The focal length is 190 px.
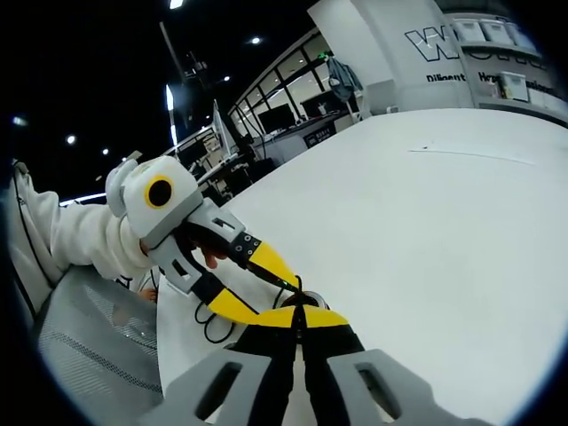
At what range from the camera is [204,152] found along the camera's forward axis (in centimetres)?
337.4

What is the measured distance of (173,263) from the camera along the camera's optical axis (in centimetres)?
13.4

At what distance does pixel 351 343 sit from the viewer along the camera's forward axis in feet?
0.20

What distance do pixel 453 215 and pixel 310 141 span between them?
2.11 m

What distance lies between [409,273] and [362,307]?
49mm

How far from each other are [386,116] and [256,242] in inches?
36.13

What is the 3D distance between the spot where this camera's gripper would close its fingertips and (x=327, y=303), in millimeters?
37

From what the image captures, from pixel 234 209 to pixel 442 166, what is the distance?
1.601ft

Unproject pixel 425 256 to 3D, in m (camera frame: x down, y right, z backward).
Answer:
(0.035, 0.119, -0.136)

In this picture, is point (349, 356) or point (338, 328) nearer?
point (349, 356)

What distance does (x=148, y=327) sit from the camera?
0.679ft

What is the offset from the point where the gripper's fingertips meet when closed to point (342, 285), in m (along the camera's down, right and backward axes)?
(-0.001, 0.041, -0.033)

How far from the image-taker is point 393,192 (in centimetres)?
23.8

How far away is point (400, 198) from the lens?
0.718 feet

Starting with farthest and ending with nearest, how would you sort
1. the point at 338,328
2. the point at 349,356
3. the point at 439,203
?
the point at 439,203 > the point at 338,328 > the point at 349,356

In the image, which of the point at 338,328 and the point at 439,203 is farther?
the point at 439,203

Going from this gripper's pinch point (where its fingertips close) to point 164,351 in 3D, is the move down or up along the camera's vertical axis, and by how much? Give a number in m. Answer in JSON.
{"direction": "down", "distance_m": 0.116}

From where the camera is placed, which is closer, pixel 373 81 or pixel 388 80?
pixel 388 80

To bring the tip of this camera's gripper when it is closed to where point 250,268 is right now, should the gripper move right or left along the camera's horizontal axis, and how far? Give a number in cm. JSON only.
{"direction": "left", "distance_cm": 3.8}

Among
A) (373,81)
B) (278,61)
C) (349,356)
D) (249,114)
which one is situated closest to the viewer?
(349,356)

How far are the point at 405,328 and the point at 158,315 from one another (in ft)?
1.15

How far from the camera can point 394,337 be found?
0.10m

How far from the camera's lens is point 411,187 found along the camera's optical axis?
0.23m

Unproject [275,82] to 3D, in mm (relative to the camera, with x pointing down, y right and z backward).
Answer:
(-3277, -420, -3703)

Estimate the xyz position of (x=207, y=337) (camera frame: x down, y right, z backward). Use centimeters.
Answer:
(13.2, -9.4, -16.1)

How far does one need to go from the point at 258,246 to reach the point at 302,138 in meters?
2.08

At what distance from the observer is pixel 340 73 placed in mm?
1742
